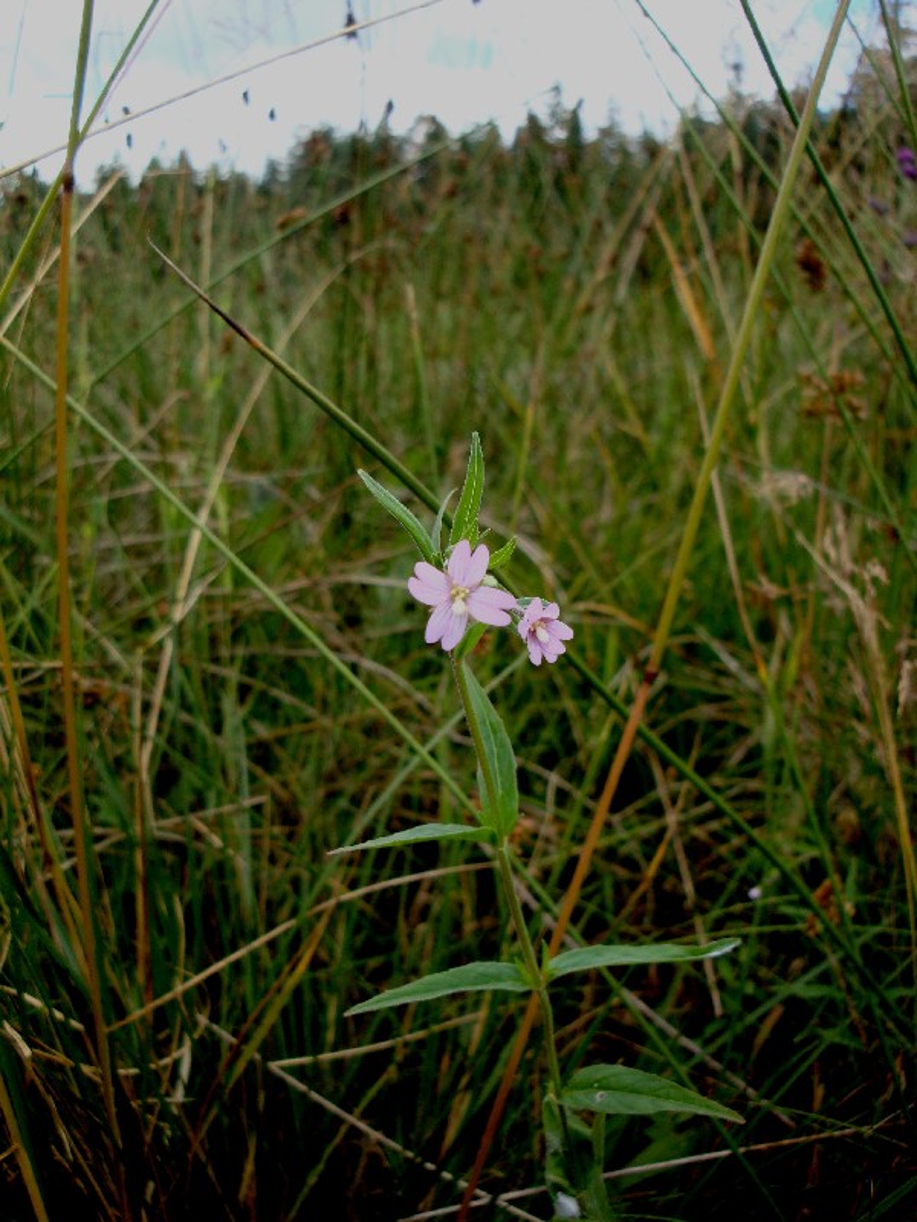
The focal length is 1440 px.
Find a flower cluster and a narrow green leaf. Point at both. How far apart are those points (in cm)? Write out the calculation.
Flower cluster: at (483, 605), depth ≈ 26.1 cm
Narrow green leaf: at (633, 955), depth ≈ 28.2 cm
Offset across the image ≈ 7.5 cm
Depth offset = 28.2 − 26.1 = 2.1 cm
Straight-line distance = √(offset across the image² + depth offset²) = √(7.5² + 2.1²) = 7.8 cm
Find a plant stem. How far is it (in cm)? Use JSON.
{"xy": [512, 895], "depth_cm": 28.2}
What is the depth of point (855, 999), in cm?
38.2
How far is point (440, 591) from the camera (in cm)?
26.4
